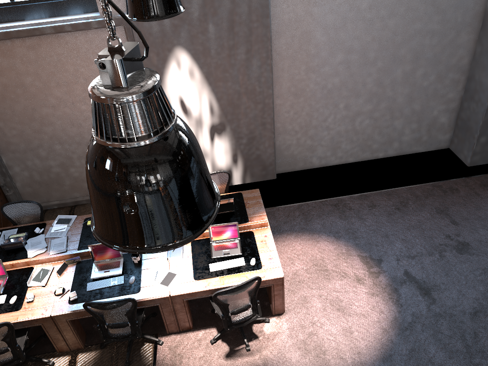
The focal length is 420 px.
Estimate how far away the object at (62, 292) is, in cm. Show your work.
Opposite edges: (54, 293), (69, 289)
Actual size: about 19.3 cm
Size in the image = sqrt((69 - 54)^2 + (293 - 289)^2) = 16 px
Depth = focal length * actual size / size in the image = 420 * 19.3 / 16 = 506.6 cm
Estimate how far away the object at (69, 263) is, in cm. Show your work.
Opposite edges: (56, 272), (79, 256)
Actual size: about 35.7 cm
Size in the image = sqrt((79 - 56)^2 + (272 - 256)^2) = 28 px
Depth = focal length * actual size / size in the image = 420 * 35.7 / 28 = 535.5 cm
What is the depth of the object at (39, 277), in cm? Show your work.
Opposite edges: (27, 286), (53, 266)
Actual size: about 40.7 cm
Size in the image = sqrt((53 - 27)^2 + (286 - 266)^2) = 33 px
Depth = focal length * actual size / size in the image = 420 * 40.7 / 33 = 518.0 cm
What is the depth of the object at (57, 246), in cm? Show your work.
Opposite edges: (49, 245), (67, 245)
Actual size: about 24.2 cm
Size in the image = 67 - 49 = 18 px
Depth = focal length * actual size / size in the image = 420 * 24.2 / 18 = 564.7 cm
